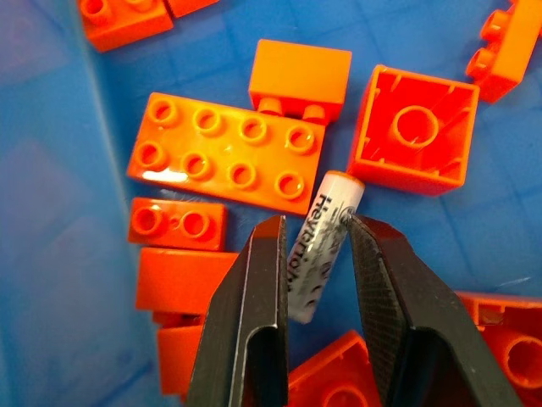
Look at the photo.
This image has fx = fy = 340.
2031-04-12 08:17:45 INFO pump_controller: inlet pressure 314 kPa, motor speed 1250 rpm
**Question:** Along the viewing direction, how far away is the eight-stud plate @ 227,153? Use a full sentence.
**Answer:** The distance between the lens and the eight-stud plate @ 227,153 is 4.4 inches.

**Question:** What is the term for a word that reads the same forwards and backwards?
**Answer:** Such a word is called a palindrome.

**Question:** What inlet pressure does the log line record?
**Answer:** The log line records an inlet pressure of 314 kPa.

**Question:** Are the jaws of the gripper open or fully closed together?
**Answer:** The jaws are open, with a gap between them.

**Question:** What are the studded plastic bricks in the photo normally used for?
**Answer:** They are normally used as toys for building structures by joining them together.

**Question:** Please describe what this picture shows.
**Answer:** The picture shows the dark jaws of a gripper on either side of a small white cylinder with printed lettering, surrounded by orange toy bricks in a blue container.

